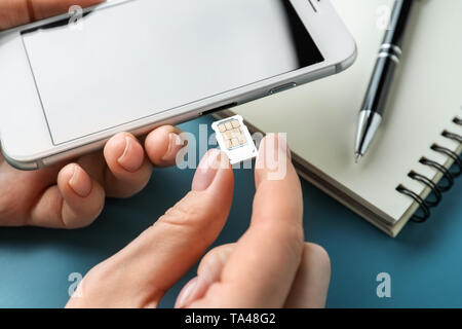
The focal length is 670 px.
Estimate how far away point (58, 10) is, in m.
0.25
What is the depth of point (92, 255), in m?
0.23
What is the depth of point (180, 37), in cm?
24.1
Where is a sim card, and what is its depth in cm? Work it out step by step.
Position in the image: (235, 139)
Endpoints: (223, 119), (247, 159)
Size in the image = sqrt((247 - 223)^2 + (159 - 119)^2) = 47 px
Physical size: about 1.5 cm
Depth = focal length * physical size / size in the image = 670 * 1.5 / 47 = 21.4 cm
